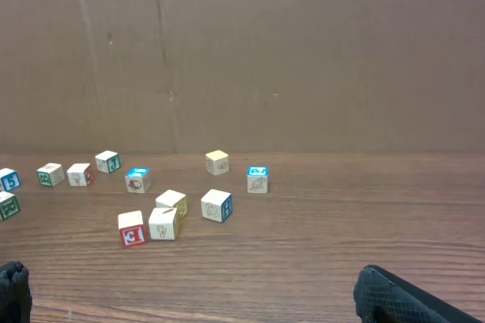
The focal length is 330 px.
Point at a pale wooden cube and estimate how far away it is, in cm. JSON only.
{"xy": [164, 223], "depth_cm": 39.5}
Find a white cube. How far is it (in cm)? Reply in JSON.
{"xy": [217, 198], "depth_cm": 43.3}
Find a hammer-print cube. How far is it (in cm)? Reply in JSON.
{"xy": [5, 177], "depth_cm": 53.9}
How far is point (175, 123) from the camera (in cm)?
62.2
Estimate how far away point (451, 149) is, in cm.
55.6
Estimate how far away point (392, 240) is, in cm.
37.3
